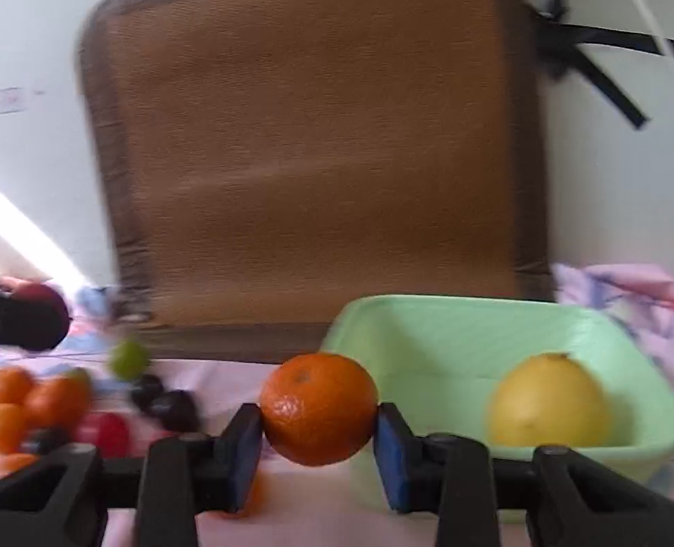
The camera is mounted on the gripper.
Operator: is pixel x=289, y=407 behind pixel x=222, y=287 depth-wise
Robot: no
Operator: So which is further, pixel x=638, y=43 or pixel x=359, y=440?
Robot: pixel x=638, y=43
Operator: Depth to pixel x=146, y=546, please.
Robot: 5.8 centimetres
Operator: distance from camera to pixel x=286, y=124?
Robot: 40.3 centimetres
Operator: how far away is pixel x=440, y=277 from the camera in this shot
Robot: 42.8 centimetres
